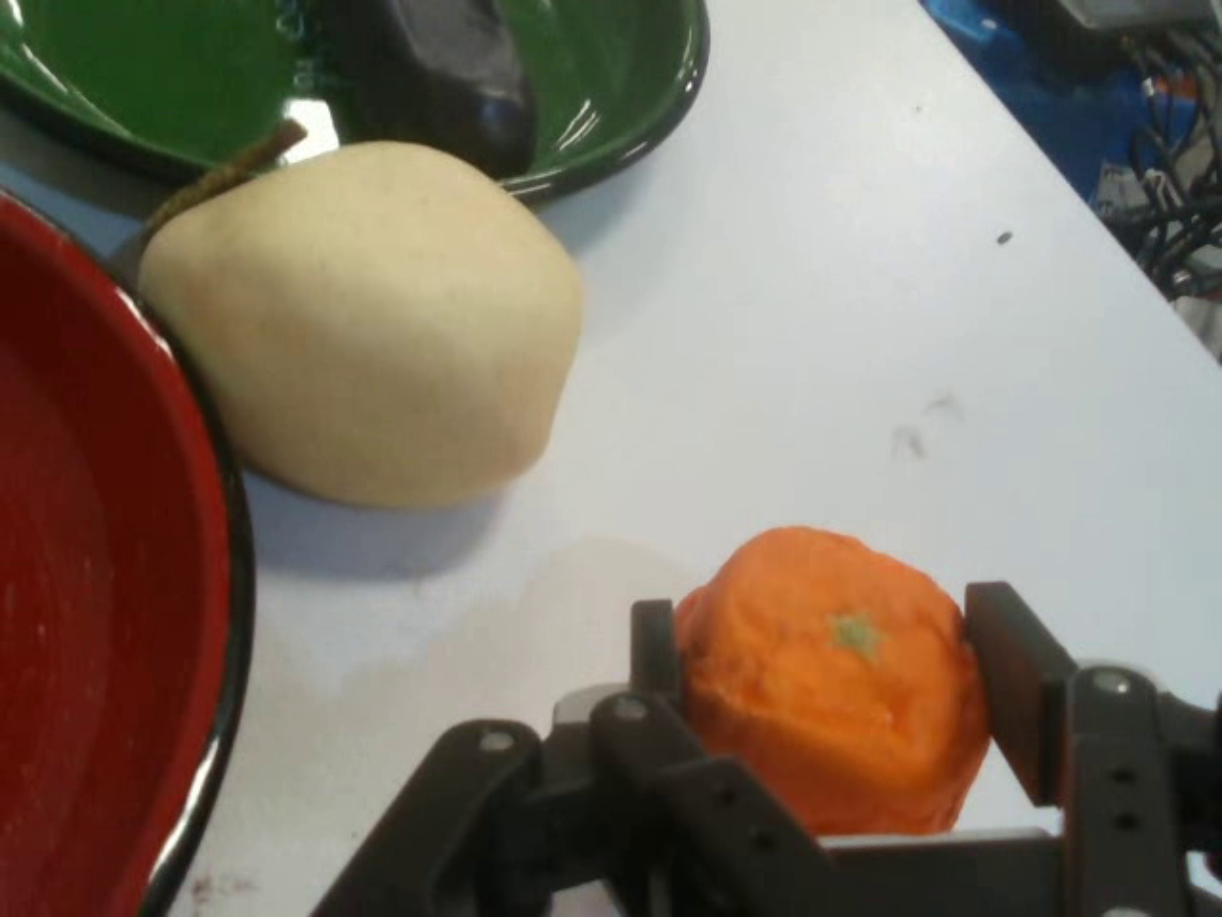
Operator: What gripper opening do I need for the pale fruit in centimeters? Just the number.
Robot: 8.8
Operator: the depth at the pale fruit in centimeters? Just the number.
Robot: 21.3
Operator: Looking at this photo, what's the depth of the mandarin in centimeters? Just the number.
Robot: 16.3
